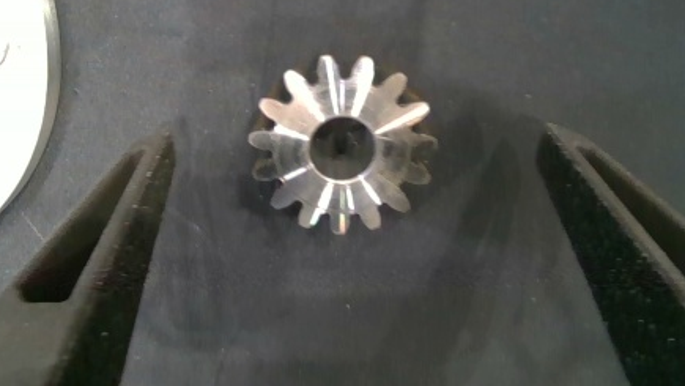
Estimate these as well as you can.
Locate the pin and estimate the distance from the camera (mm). No pin in this image
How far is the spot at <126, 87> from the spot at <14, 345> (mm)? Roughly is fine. About 81 mm
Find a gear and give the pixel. <340, 145>
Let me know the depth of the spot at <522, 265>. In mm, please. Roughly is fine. About 155 mm
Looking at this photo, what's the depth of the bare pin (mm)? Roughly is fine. Not in the image
